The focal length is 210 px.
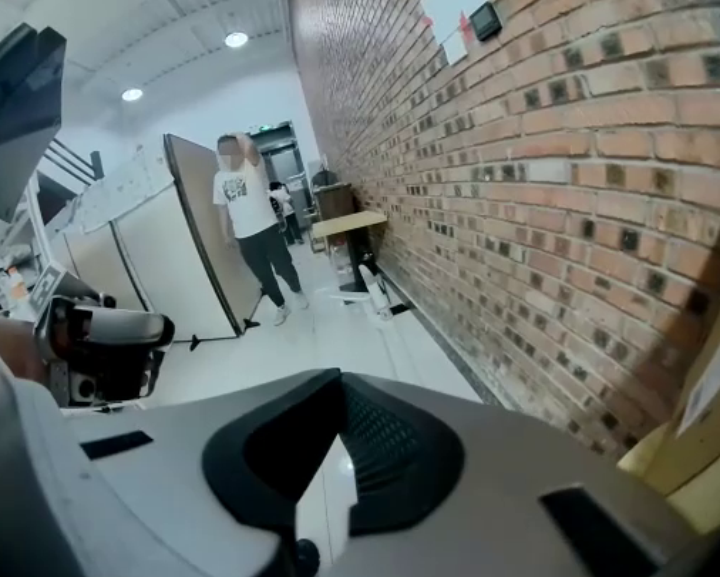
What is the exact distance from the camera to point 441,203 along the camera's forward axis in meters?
0.899

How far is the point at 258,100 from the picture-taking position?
4104 mm

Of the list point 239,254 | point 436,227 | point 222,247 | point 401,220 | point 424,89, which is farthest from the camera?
point 239,254

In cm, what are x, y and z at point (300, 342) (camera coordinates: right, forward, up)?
(-45.5, 162.1, -42.9)

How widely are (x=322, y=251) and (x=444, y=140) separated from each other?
3245 millimetres

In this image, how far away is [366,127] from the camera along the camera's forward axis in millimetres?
1410

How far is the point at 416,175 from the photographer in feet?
3.353

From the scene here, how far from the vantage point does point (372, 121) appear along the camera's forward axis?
1.262 metres

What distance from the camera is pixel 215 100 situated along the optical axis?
3.751 m

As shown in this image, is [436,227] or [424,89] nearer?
[424,89]

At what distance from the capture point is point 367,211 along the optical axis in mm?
2100

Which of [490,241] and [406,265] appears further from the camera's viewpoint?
[406,265]

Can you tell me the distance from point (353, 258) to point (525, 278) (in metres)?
1.626

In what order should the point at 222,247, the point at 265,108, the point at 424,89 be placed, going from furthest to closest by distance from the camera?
the point at 265,108, the point at 222,247, the point at 424,89

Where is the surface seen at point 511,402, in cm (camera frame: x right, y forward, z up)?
(62.4, 75.5, -47.5)

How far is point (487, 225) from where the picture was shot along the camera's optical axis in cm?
67.7

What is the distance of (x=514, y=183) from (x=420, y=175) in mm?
566

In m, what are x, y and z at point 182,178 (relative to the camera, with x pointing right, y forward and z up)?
(-1.342, 1.175, 0.813)

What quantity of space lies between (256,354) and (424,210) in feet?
5.130

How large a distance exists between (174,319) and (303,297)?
1.349 meters

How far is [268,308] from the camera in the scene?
7.294 ft

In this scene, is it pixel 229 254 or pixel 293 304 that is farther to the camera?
pixel 293 304

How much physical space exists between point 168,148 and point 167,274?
105.0 centimetres
